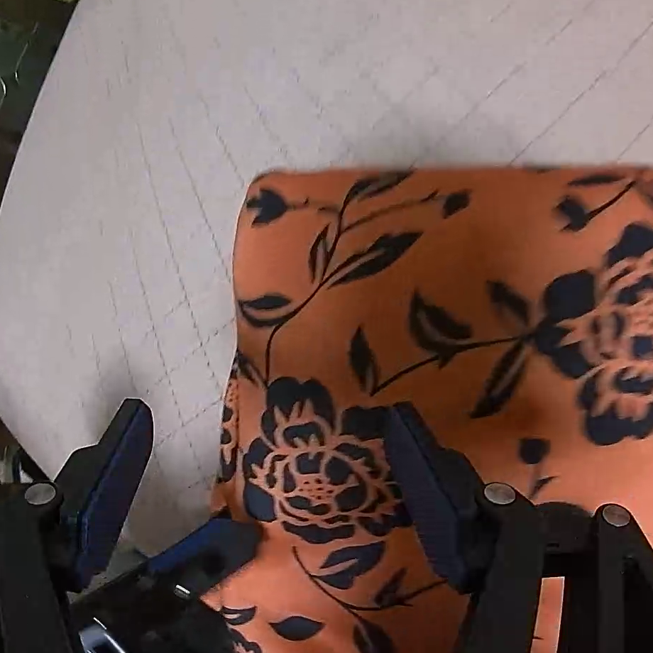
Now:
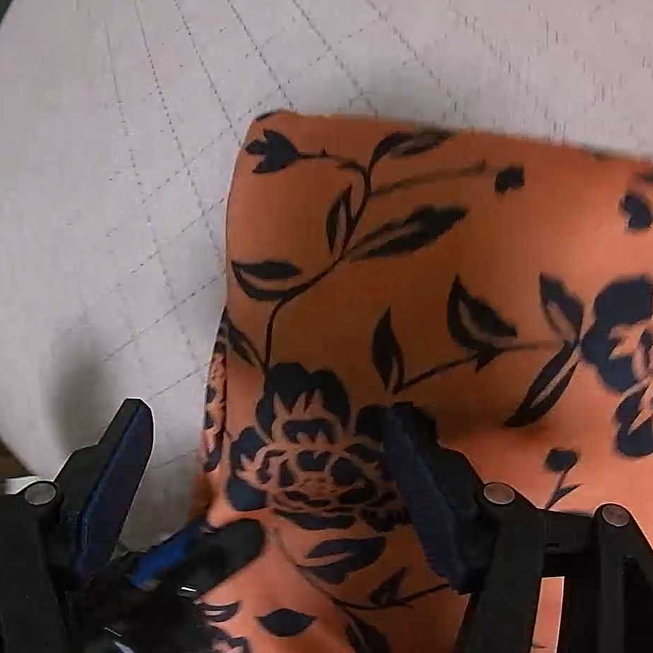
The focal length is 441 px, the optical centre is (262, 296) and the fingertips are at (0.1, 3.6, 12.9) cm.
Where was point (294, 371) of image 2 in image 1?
[288, 384]
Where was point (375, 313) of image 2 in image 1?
[351, 328]
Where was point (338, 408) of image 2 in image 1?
[325, 412]
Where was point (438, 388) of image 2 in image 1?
[406, 388]
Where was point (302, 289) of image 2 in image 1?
[291, 315]
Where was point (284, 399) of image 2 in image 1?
[282, 409]
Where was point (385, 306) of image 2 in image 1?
[358, 321]
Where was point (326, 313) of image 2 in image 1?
[311, 332]
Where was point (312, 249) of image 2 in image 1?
[298, 281]
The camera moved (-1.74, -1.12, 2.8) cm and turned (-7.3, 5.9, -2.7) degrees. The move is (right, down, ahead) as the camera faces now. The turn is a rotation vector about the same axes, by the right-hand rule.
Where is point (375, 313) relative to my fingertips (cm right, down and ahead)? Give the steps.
Same point in image 1: (351, 328)
Lens distortion: small
Corrected for the turn = (351, 328) rotated by (7.3, -5.9, 2.7) degrees = (304, 275)
Shift in x = 304 - 375 = -71 px
Pixels from centre = 304 - 262 = 42 px
Depth = (focal length * move right - pixels from centre * move ahead) / shift = (441 * (-1.74) - 42 * 2.8) / (-71) = (-767.34 - 117.6) / (-71) = -884.94 / (-71) = 12.5 cm
Right of the camera = (x - centre x) * depth / focal length = (375 - 262) * 12.5 / 441 = 3.2 cm
Down from the camera = (y - centre y) * depth / focal length = (313 - 296) * 12.5 / 441 = 0.5 cm
Offset = (right, down, depth) - fingertips = (3.2, 0.5, 12.5) - (0.1, 3.6, 12.9) = (3.1, -3.1, -0.4) cm
Between the fingers? no
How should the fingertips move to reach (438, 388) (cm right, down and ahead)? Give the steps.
Same point in image 1: (406, 388)
Lens distortion: large, but it mostly cancels out here
Corrected for the turn = (406, 388) rotated by (7.3, -5.9, 2.7) degrees = (352, 334)
Shift in x = 352 - 438 = -86 px
Pixels from centre = 352 - 262 = 90 px
Depth = (focal length * move right - pixels from centre * move ahead) / shift = (441 * (-1.74) - 90 * 2.8) / (-86) = (-767.34 - 252) / (-86) = -1019.34 / (-86) = 11.9 cm
Right of the camera: about 5.1 cm
Down from the camera: about 2.7 cm
Offset = (right, down, depth) - fingertips = (5.1, 2.7, 11.9) - (0.1, 3.6, 12.9) = (5.0, -0.9, -1.0) cm
Between the fingers? no
